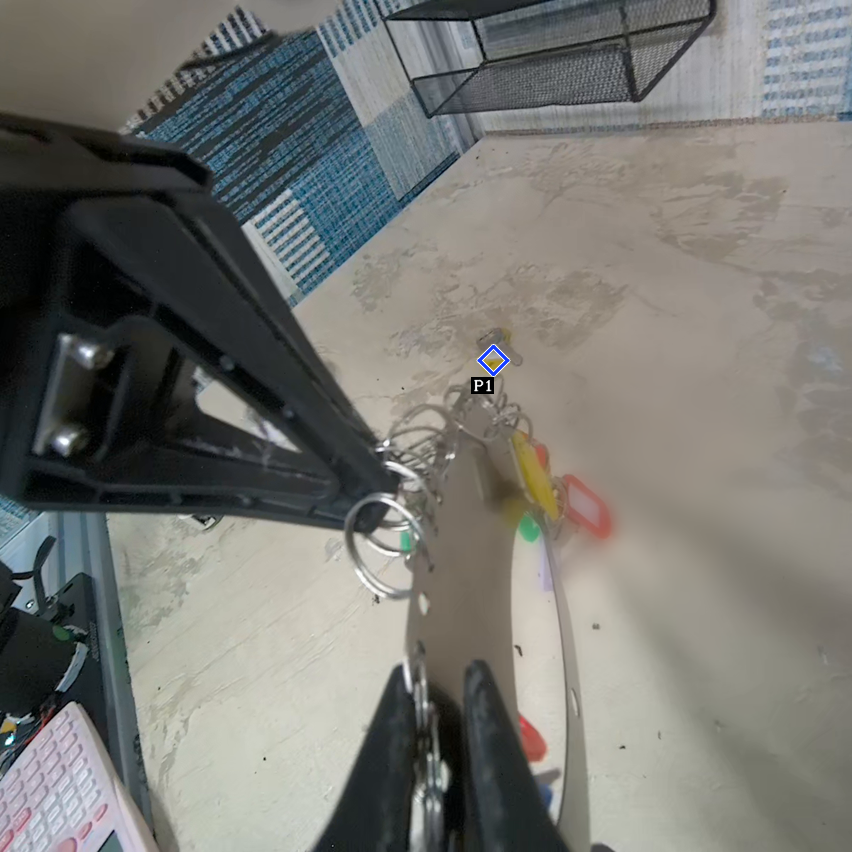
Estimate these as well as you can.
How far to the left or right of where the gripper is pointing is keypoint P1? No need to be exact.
right by 5 centimetres
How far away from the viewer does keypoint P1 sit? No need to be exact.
41 centimetres
